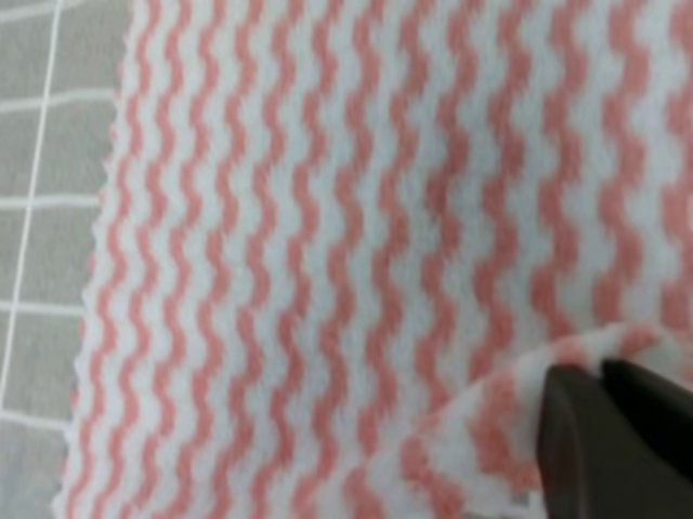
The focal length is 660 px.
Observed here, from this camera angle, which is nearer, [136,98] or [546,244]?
[546,244]

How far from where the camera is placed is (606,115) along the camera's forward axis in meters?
0.17

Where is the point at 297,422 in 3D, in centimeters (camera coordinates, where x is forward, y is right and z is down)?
(19.1, -1.1, 4.1)

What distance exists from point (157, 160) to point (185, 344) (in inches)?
2.58

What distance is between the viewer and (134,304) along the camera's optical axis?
22.5 centimetres

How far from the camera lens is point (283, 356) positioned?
19.6 centimetres

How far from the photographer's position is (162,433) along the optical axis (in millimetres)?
211

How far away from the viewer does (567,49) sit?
0.568ft

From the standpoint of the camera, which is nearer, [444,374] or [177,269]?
[444,374]

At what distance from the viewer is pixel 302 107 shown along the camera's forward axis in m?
0.20

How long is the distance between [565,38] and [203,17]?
122 millimetres

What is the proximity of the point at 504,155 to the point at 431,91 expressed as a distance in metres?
0.03

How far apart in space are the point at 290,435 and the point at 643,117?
126 millimetres

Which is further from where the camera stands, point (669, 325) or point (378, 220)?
point (378, 220)

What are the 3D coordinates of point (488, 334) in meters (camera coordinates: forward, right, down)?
(0.169, 0.040, 0.014)

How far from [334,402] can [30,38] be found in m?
0.20

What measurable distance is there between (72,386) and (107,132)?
0.09 metres

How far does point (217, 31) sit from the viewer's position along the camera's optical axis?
0.22 meters

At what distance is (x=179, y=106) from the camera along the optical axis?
8.94 inches

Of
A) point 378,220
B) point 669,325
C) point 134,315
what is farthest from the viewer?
point 134,315

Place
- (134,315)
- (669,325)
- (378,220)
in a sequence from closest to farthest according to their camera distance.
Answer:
(669,325), (378,220), (134,315)

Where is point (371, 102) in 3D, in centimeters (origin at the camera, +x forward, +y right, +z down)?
(19.5, 1.1, -5.2)

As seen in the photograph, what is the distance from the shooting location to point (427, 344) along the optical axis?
0.18 meters
